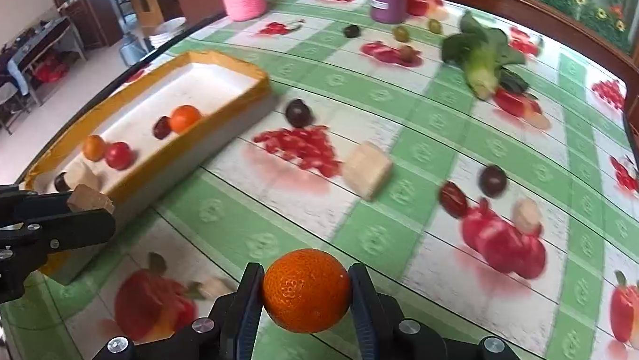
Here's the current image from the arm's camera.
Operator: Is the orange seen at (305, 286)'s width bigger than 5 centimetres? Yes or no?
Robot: no
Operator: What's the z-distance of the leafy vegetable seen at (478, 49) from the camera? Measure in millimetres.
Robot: 270 millimetres
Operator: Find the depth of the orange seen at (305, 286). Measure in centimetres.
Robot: 10.0 centimetres
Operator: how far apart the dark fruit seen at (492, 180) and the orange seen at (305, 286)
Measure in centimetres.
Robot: 19.1 centimetres
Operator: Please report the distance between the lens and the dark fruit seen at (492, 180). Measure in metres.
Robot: 0.202 metres
